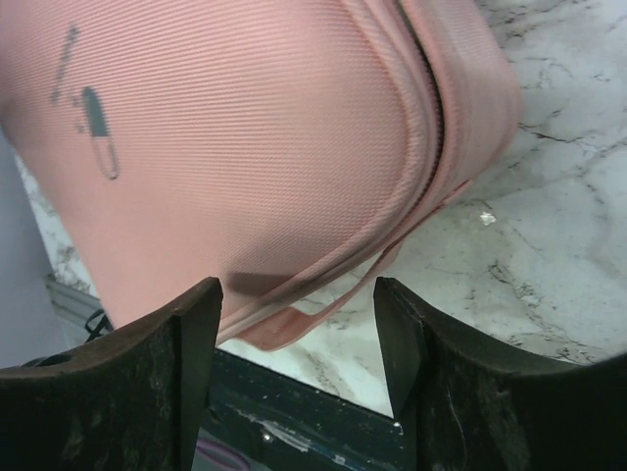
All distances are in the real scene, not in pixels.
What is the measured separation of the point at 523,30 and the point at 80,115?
0.196 m

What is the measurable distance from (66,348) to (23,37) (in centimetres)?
62.8

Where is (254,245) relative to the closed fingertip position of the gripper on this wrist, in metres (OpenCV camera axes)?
(-0.016, -0.015, -0.007)

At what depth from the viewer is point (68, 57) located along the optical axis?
164mm

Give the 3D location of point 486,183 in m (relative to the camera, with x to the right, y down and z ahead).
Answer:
(0.082, -0.025, 0.184)

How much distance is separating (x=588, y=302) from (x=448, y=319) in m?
0.119

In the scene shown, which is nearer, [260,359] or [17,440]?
[17,440]

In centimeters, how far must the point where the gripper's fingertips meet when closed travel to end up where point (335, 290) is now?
11.6

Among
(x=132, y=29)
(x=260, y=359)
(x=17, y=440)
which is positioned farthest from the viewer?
(x=260, y=359)

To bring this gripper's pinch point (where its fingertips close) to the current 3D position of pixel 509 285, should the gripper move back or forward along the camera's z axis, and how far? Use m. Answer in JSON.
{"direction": "forward", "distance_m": 0.043}

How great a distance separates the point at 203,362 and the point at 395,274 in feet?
0.448

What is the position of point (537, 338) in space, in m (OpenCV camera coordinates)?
(0.112, 0.051, 0.193)

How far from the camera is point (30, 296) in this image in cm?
60.1

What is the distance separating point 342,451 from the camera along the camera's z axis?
1.023ft

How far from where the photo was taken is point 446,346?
8.0 cm

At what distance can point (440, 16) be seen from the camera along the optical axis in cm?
10.7

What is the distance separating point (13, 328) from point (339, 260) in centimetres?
67.6

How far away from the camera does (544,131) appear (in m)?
0.163

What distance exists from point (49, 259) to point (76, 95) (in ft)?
1.825

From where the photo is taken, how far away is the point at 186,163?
0.478 ft

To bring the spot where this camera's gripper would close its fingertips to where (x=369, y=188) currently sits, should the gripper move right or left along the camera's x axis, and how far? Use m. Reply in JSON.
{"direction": "right", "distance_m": 0.023}

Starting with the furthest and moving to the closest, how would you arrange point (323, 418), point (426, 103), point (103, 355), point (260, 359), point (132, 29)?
point (260, 359) → point (323, 418) → point (132, 29) → point (426, 103) → point (103, 355)

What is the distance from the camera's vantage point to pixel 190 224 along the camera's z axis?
15.8 centimetres

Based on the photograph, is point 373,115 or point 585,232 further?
point 585,232

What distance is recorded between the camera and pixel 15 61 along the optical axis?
0.192 m

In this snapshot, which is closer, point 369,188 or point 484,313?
point 369,188

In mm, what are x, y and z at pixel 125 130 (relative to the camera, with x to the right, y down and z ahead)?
(-79, -44, 160)
